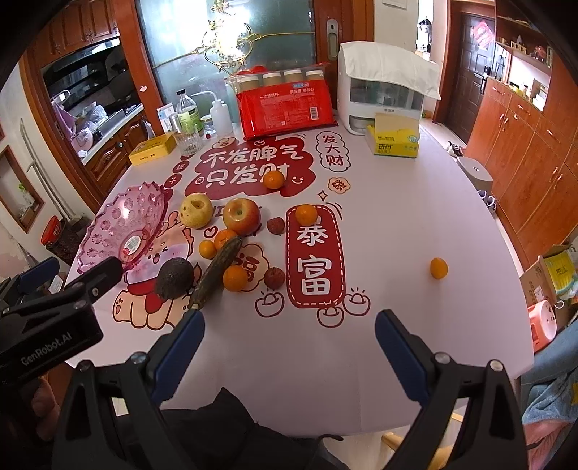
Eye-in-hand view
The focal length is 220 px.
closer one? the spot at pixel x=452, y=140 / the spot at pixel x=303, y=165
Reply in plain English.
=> Checking the spot at pixel x=452, y=140 against the spot at pixel x=303, y=165, the one with less depth is the spot at pixel x=303, y=165.
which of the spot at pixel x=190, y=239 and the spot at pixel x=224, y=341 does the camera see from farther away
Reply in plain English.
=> Of the spot at pixel x=190, y=239 and the spot at pixel x=224, y=341, the more remote from the camera is the spot at pixel x=190, y=239.
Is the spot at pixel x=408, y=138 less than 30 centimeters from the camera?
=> no
